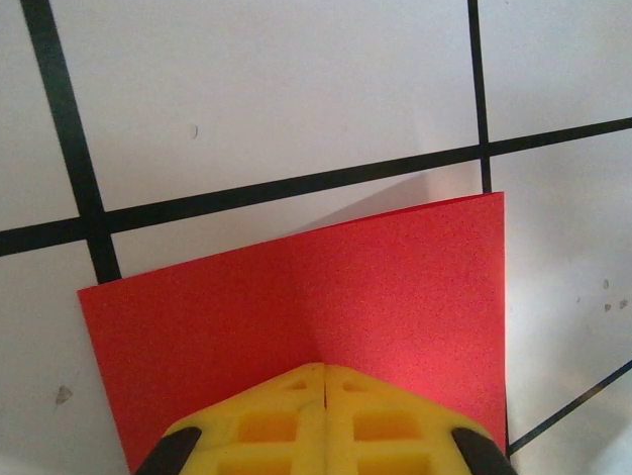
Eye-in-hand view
> Pick the nearer of point <413, 195> and point <508, 304>.
point <413, 195>
> Please identify which of point <550, 111> and point <98, 445> is nearest the camera.
point <98, 445>
> Point <578, 465> is further than point <255, 135> by how much, in centimetres? A rough figure will do. Leave out the unit.
7
> How far away does point <383, 416> sit from the point where this was shot, in centimetres? A rough figure will do. Leave out the unit.
7
> Please estimate how far point <578, 465> lies from point <550, 111>. Give it in centimetres. A rough figure will do. Leave out the unit.
14
